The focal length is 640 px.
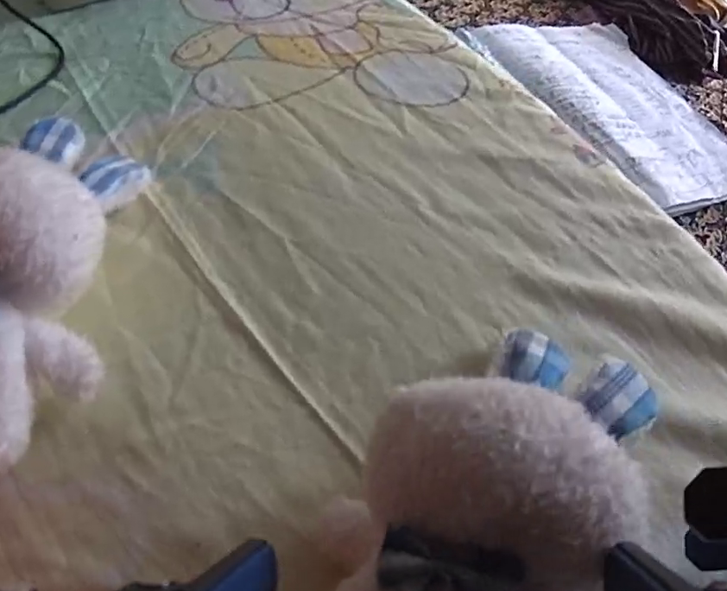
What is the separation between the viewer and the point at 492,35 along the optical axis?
2.097ft

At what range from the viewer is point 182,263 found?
0.273 m

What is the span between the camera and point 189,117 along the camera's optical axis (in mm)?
338

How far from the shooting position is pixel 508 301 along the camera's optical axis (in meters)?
0.270

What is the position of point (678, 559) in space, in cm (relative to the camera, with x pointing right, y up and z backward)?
(11.3, -9.3, -19.7)

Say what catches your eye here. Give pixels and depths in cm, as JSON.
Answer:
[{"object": "yellow sheet", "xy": [393, 236], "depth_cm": 28.9}]

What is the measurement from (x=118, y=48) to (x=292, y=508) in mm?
329

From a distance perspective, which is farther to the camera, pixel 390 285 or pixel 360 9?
pixel 360 9

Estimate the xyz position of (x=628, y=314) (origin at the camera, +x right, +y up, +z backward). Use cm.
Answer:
(11.8, -0.6, -27.1)

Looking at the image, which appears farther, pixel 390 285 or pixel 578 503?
pixel 390 285

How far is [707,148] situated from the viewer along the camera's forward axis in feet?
1.868

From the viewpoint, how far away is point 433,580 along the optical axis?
0.408 ft

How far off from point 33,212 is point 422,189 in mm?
181

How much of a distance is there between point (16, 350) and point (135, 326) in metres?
0.057

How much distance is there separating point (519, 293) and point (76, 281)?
7.16 inches

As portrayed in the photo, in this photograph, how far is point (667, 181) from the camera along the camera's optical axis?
0.515 metres

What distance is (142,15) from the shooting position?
41.6 cm

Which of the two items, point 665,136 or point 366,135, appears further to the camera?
point 665,136
